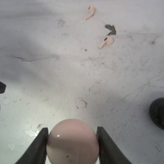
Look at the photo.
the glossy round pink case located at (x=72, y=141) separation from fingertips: 0.8 in.
